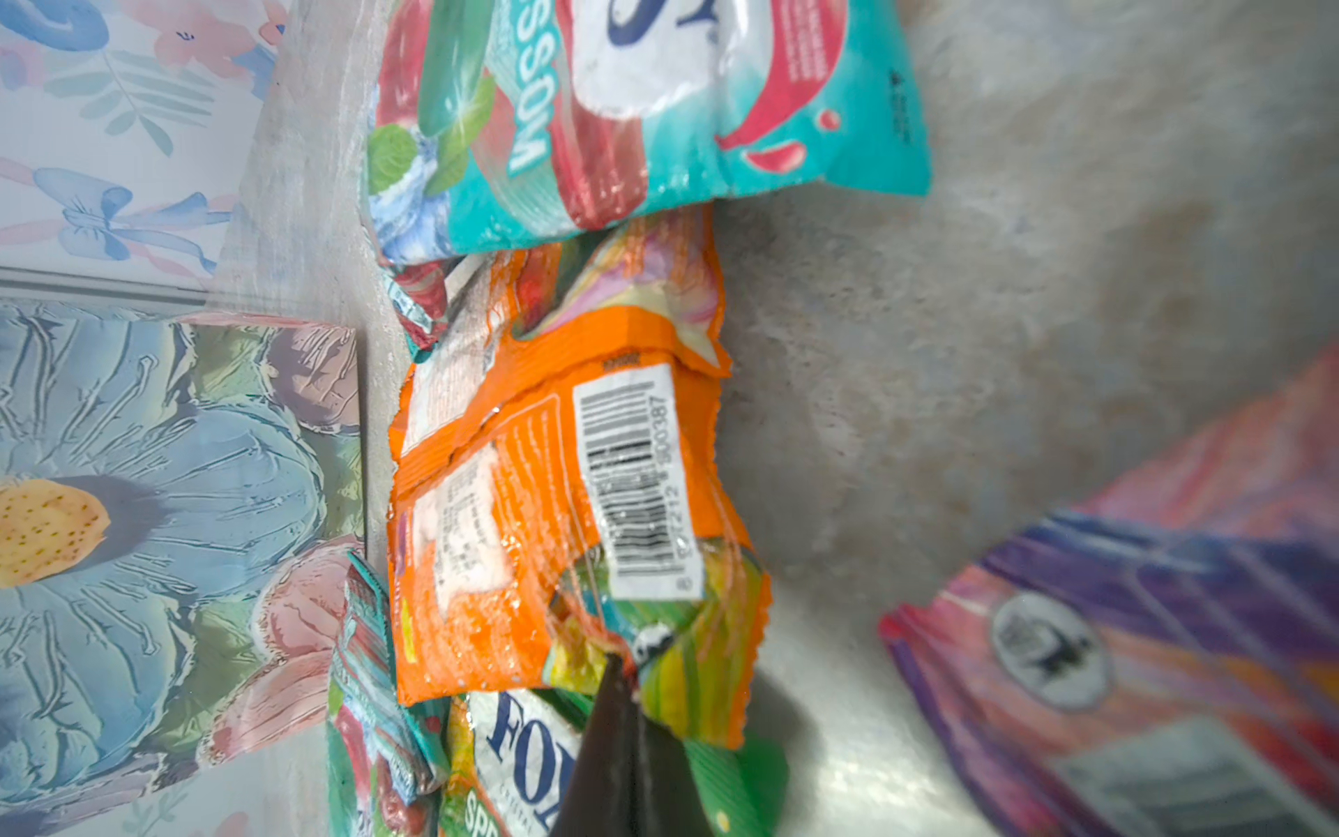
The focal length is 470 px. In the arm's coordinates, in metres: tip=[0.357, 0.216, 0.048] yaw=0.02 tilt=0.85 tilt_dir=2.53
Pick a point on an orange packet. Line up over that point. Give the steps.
Orange packet: pixel (522, 508)
Where the gripper would land: (628, 687)
Offset right in the image ≈ -0.018 m
Offset up in the image ≈ 0.033 m
Image right, in the arm's axes = (cos(yaw), sin(yaw)) = (cos(0.02), sin(0.02)) = (1.000, 0.020)
Image up, in the arm's axes = (-sin(yaw), cos(yaw)) = (-0.020, 1.000)
Move = offset right × image right + offset up × image up = -0.018 × (1.000, 0.020) + 0.033 × (-0.020, 1.000) = (-0.019, 0.033) m
New position = tip + move = (0.357, 0.216) + (-0.019, 0.033) = (0.338, 0.249) m
Length of the move = √((-0.019)² + 0.033²) = 0.038 m
Lined up before moving (within 0.02 m)? 0.038 ≥ 0.02, so no
